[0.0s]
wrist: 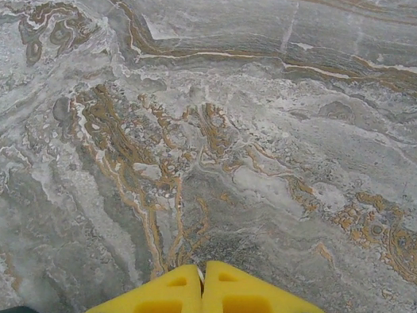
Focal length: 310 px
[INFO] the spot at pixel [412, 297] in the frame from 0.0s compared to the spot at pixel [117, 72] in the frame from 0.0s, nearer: spot at pixel [412, 297] in the frame from 0.0s
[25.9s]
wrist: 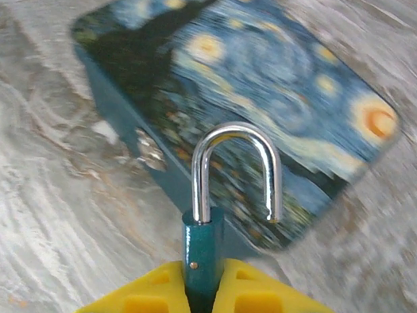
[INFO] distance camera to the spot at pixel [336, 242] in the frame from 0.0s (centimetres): 14.9
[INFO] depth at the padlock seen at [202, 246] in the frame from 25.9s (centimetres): 7.6
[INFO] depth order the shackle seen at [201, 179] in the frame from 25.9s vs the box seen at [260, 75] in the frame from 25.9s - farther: box
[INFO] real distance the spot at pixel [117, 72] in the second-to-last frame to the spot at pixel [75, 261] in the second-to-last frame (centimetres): 10.9
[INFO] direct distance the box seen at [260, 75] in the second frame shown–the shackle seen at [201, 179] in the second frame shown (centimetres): 12.3
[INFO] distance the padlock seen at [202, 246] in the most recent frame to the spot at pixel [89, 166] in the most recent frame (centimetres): 16.9
